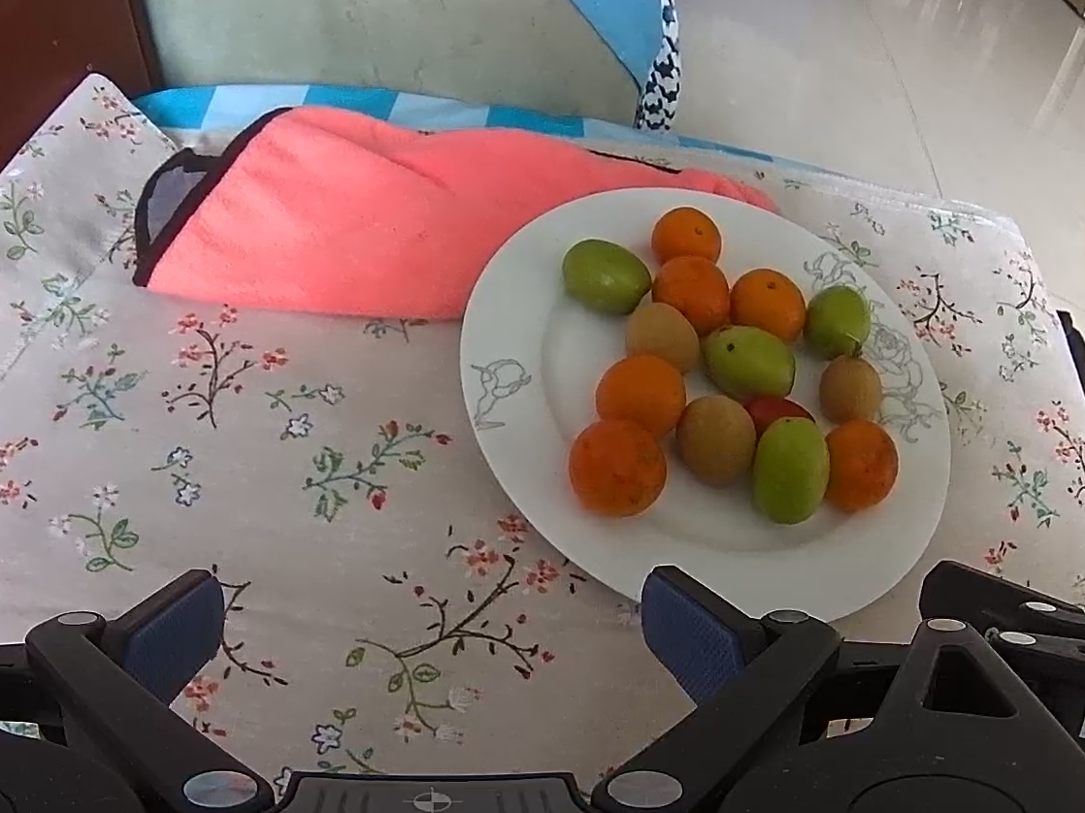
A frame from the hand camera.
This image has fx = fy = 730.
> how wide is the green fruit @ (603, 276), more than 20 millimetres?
Yep
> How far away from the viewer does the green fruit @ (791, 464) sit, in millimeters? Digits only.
218
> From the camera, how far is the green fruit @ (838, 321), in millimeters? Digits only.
258
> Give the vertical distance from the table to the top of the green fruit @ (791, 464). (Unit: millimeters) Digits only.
37
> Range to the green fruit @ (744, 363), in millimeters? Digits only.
251
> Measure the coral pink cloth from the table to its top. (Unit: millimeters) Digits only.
37
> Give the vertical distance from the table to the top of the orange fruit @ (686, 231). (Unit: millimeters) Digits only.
34
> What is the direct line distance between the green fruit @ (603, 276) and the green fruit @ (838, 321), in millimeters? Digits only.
99
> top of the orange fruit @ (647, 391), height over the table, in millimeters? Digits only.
32
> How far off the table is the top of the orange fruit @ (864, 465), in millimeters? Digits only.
33
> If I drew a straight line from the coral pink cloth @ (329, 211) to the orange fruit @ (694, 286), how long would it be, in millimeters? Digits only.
153
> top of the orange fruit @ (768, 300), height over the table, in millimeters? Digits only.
33
